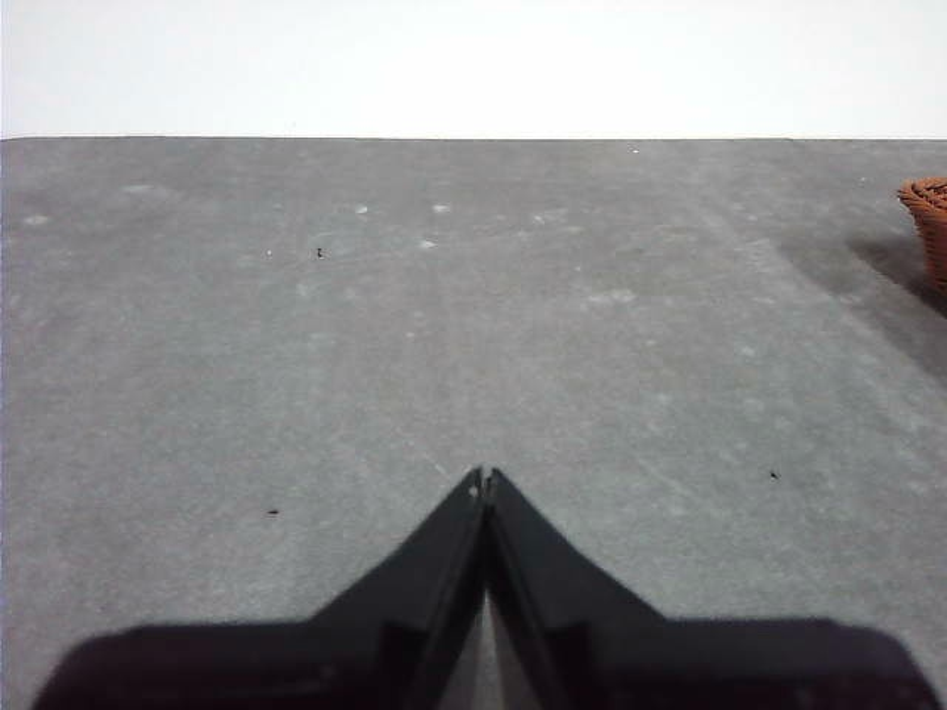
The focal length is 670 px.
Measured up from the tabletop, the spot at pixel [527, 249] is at 0 millimetres.
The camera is 209 millimetres above the tabletop.
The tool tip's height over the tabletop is 112 millimetres.
